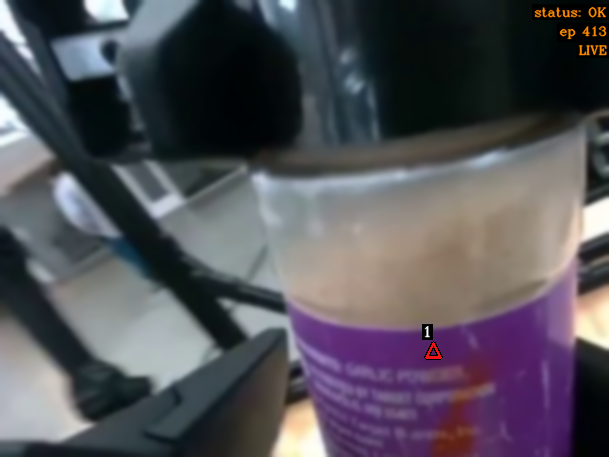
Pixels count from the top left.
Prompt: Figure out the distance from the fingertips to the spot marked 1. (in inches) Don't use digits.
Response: Two inches

